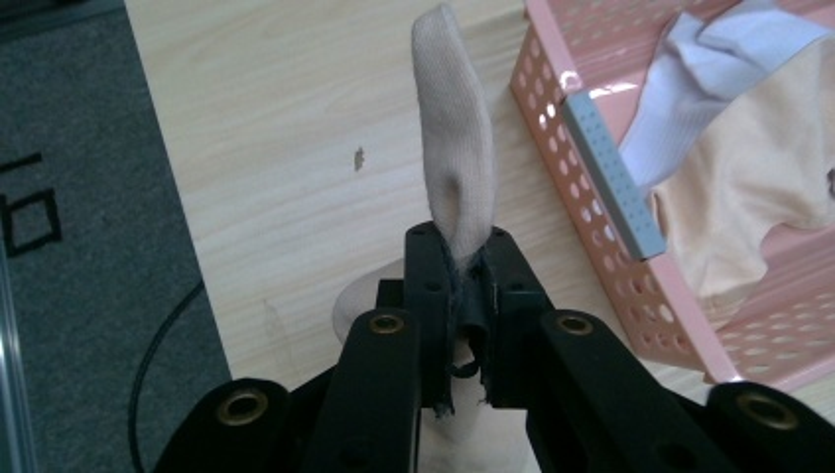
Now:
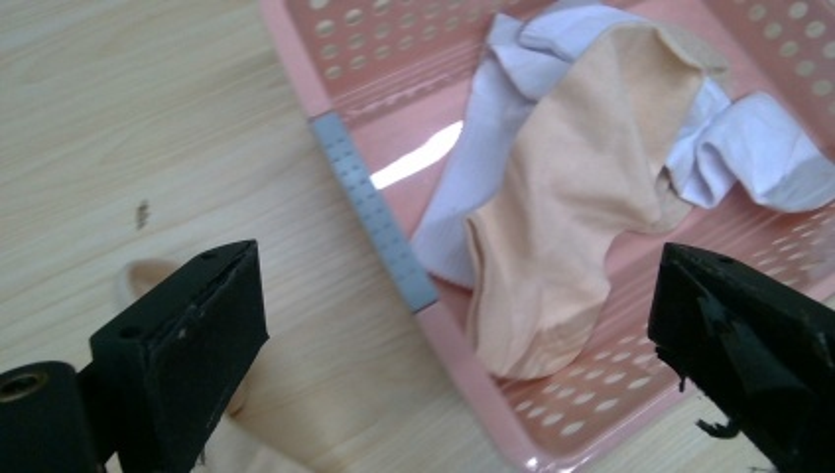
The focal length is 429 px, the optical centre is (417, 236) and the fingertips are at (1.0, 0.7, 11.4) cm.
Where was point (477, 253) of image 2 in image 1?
[659, 222]
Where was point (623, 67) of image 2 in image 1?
[822, 74]
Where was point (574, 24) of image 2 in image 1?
[756, 28]
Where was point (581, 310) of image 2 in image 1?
[738, 285]
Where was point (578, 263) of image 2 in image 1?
[742, 243]
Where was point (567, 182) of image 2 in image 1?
[747, 171]
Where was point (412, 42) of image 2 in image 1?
[603, 33]
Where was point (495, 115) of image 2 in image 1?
[667, 106]
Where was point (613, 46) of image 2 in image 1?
[820, 54]
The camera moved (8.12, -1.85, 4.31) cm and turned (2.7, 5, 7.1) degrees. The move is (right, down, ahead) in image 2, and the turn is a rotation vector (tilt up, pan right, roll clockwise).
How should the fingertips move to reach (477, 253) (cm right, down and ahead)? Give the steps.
In image 1: (659, 222)
Lens distortion: small
With the camera's turn undone = (659, 222) rotated by (-2.7, -5, -7.1) degrees = (609, 216)
Shift in x = 609 - 477 = 132 px
Pixels from centre = 609 - 417 = 192 px
Depth = (focal length * move right - pixels from centre * move ahead) / shift = (429 * 8.12 - 192 * 4.31) / 132 = (3483.48 - 827.52) / 132 = 2655.96 / 132 = 20.1 cm
Right of the camera = (x - centre x) * depth / focal length = (477 - 417) * 20.1 / 429 = 2.8 cm
Down from the camera = (y - centre y) * depth / focal length = (253 - 236) * 20.1 / 429 = 0.8 cm
From the fingertips = (right, down, depth) - fingertips = (2.8, 0.8, 20.1) - (1.0, 0.7, 11.4) = (1.8, 0.1, 8.7) cm
Between the fingers? no
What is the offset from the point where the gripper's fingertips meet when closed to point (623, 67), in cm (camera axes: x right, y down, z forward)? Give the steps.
In image 1: (822, 74)
Lens distortion: small
With the camera's turn undone = (822, 74) rotated by (-2.7, -5, -7.1) degrees = (731, 65)
Shift in x = 731 - 623 = 108 px
Pixels from centre = 731 - 417 = 314 px
Depth = (focal length * move right - pixels from centre * move ahead) / shift = (429 * 8.12 - 314 * 4.31) / 108 = (3483.48 - 1353.34) / 108 = 2130.14 / 108 = 19.7 cm
Right of the camera = (x - centre x) * depth / focal length = (623 - 417) * 19.7 / 429 = 9.5 cm
Down from the camera = (y - centre y) * depth / focal length = (67 - 236) * 19.7 / 429 = -7.8 cm
From the fingertips = (right, down, depth) - fingertips = (9.5, -7.8, 19.7) - (1.0, 0.7, 11.4) = (8.5, -8.5, 8.3) cm
Between the fingers? no
